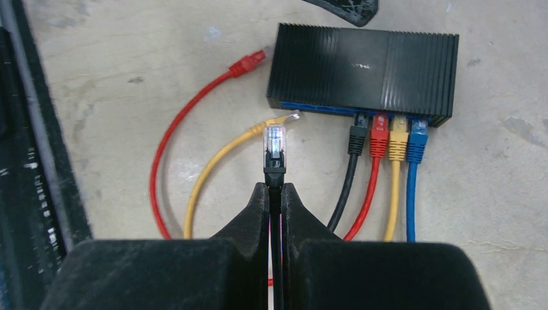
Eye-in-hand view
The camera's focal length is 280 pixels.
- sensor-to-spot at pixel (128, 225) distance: 0.256 metres
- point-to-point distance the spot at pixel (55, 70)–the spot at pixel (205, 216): 0.229 metres
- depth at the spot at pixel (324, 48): 0.223 metres
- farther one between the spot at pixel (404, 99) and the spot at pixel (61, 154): The spot at pixel (61, 154)
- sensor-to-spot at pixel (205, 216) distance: 0.245 metres
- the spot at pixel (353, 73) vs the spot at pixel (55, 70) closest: The spot at pixel (353, 73)
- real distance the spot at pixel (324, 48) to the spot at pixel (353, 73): 0.032 metres
